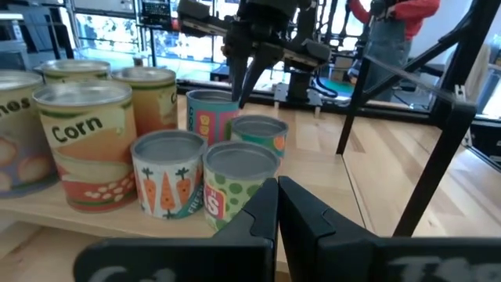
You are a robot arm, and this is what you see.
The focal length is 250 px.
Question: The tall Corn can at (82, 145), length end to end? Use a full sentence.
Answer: The estimate for the length of the tall Corn can at (82, 145) is 11.8 centimetres.

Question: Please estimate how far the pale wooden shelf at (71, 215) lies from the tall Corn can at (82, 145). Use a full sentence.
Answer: The vector from the pale wooden shelf at (71, 215) to the tall Corn can at (82, 145) has a length of 7.1 centimetres.

